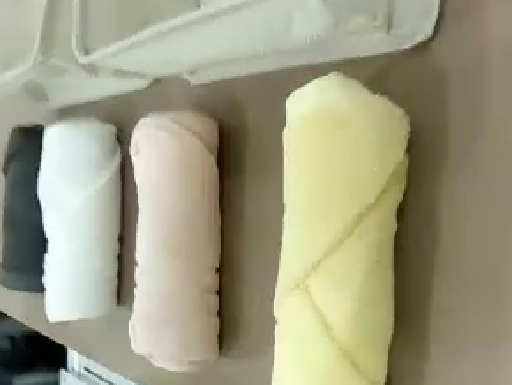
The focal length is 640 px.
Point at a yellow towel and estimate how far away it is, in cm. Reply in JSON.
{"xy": [343, 135], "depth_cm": 36.3}
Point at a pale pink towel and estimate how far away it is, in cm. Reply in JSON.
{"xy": [175, 322], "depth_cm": 51.4}
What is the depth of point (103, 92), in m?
0.688
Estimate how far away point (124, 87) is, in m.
0.652
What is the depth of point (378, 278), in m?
0.382
